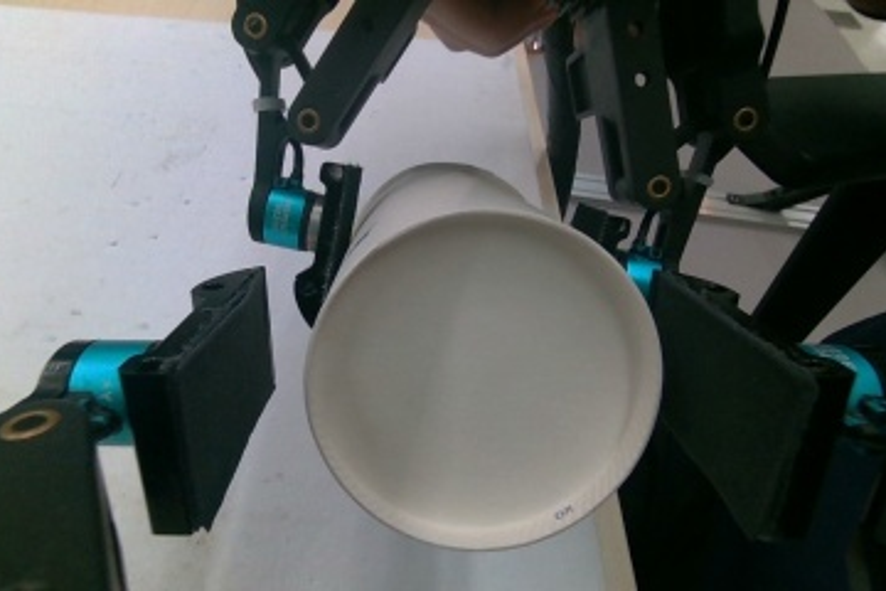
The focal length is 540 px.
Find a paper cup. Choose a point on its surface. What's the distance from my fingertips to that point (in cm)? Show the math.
Where the fingertips would meet: at (454, 330), depth ≈ 11.4 cm
Paper cup: at (483, 375), depth ≈ 7.4 cm
Forward = object depth − fingertip depth = 7.4 − 11.4 = -4.0 cm
Right of the fingertips ≈ 0.1 cm
Down from the fingertips ≈ 0.4 cm
Straight-line distance = √(forward² + right² + down²) = √((-4.0)² + 0.1² + 0.4²) = 4.0 cm
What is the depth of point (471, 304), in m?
0.073
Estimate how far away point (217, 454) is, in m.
0.084
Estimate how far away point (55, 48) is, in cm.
37.0
